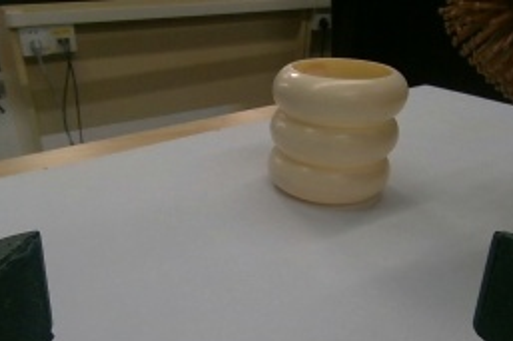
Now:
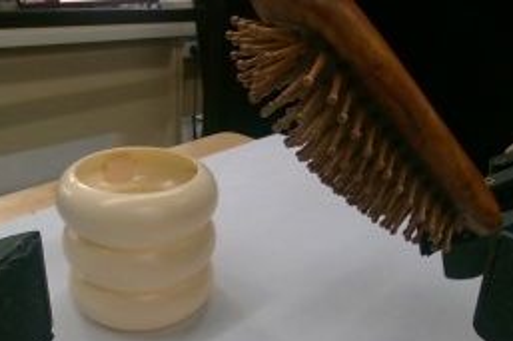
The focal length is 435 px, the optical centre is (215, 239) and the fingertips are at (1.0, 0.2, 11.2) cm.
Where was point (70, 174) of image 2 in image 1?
[285, 69]
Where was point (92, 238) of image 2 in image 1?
[300, 117]
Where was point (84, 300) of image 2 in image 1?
[282, 173]
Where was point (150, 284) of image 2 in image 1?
[341, 161]
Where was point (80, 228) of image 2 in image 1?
[292, 109]
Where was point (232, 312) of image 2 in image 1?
[403, 202]
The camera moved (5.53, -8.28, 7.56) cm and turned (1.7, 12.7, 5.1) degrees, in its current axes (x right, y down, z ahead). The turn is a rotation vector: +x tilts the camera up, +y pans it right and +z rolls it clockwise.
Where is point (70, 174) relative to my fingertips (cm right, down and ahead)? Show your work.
Same point in image 1: (285, 69)
Lens distortion: small
With the camera's turn undone = (285, 69) rotated by (-1.7, -12.7, -5.1) degrees = (173, 84)
Parallax in x = 173 - 70 = 103 px
Pixels from centre = 173 - 215 = -42 px
Depth = (focal length * move right - pixels from centre * move ahead) / parallax = (435 * 5.53 - (-42) * 7.56) / 103 = (2405.55 - (-317.52)) / 103 = 2723.07 / 103 = 26.4 cm
Right of the camera = (x - centre x) * depth / focal length = (70 - 215) * 26.4 / 435 = -8.8 cm
Down from the camera = (y - centre y) * depth / focal length = (174 - 239) * 26.4 / 435 = -3.9 cm
From the fingertips = (right, down, depth) - fingertips = (-8.8, -3.9, 26.4) - (1.0, 0.2, 11.2) = (-9.8, -4.1, 15.2) cm
Between the fingers? no
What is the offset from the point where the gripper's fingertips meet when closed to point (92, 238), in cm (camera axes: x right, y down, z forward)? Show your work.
Same point in image 1: (300, 117)
Lens distortion: small
With the camera's turn undone = (300, 117) rotated by (-1.7, -12.7, -5.1) degrees = (192, 130)
Parallax in y = 130 - 238 = -108 px
Pixels from centre = 130 - 239 = -109 px
Depth = (focal length * move down - pixels from centre * move ahead) / parallax = (435 * (-8.28) - (-109) * 7.56) / (-108) = (-3601.8 - (-824.04)) / (-108) = -2777.76 / (-108) = 25.7 cm
Right of the camera = (x - centre x) * depth / focal length = (92 - 215) * 25.7 / 435 = -7.3 cm
Down from the camera = (y - centre y) * depth / focal length = (238 - 239) * 25.7 / 435 = -0.1 cm
From the fingertips = (right, down, depth) - fingertips = (-7.3, -0.1, 25.7) - (1.0, 0.2, 11.2) = (-8.3, -0.3, 14.5) cm
Between the fingers? no
